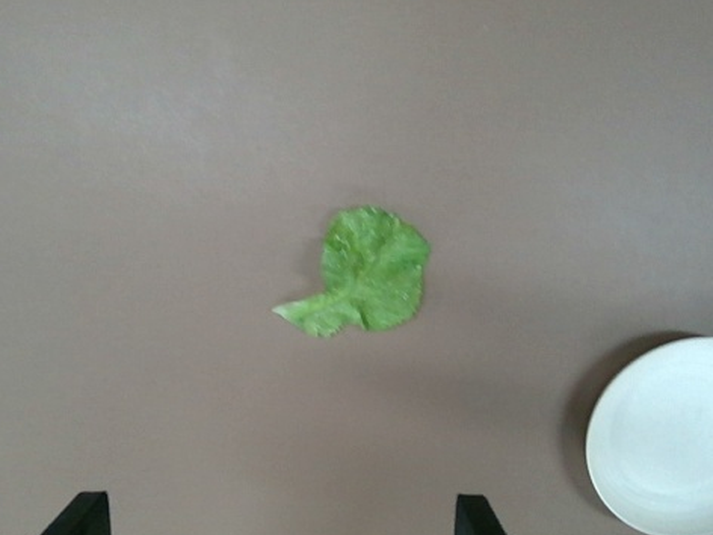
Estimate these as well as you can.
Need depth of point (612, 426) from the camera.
Roughly 632 mm.
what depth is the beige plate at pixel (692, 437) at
Close to 638 mm.
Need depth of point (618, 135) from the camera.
Roughly 609 mm from the viewpoint.
